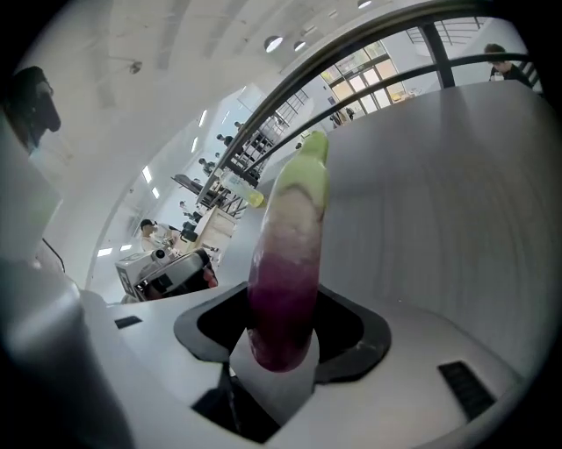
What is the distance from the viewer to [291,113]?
13.762 ft

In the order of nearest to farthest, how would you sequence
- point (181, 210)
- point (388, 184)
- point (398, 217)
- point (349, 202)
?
point (398, 217)
point (388, 184)
point (349, 202)
point (181, 210)

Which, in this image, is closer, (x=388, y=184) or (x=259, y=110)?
(x=388, y=184)

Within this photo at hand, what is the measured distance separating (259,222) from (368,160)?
373mm

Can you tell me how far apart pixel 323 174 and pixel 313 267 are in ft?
0.192

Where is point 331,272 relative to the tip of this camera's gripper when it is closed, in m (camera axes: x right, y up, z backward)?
(0.085, -0.031, -0.088)

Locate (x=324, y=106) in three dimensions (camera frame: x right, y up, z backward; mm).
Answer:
(1905, 5081, -4707)

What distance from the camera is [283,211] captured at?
0.250 feet

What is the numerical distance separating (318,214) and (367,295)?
0.148 meters

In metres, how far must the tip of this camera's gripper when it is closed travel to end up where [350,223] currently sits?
0.172

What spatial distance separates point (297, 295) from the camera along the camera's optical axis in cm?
7.3

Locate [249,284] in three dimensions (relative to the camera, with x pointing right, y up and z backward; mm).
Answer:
(-22, -44, -83)

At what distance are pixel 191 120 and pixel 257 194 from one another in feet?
9.830

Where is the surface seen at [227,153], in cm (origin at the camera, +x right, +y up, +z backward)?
(-38.3, 47.3, -84.2)

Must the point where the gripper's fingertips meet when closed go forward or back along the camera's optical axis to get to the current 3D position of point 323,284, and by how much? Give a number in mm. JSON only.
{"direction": "forward", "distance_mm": 86}

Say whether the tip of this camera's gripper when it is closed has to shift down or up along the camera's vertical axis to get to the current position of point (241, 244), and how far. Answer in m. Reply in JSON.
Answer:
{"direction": "down", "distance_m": 0.040}

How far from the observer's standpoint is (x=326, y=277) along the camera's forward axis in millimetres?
196

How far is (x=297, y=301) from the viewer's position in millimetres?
73

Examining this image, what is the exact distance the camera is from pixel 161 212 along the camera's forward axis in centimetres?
418.2

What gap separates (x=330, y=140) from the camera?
40.3cm

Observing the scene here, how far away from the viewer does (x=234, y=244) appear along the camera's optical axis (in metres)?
0.528

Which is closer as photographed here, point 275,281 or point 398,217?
point 275,281

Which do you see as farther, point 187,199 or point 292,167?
point 187,199

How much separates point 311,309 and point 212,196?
233.9cm

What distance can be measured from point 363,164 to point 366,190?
78 millimetres

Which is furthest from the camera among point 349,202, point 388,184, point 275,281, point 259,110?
point 259,110

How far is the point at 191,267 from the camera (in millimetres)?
150
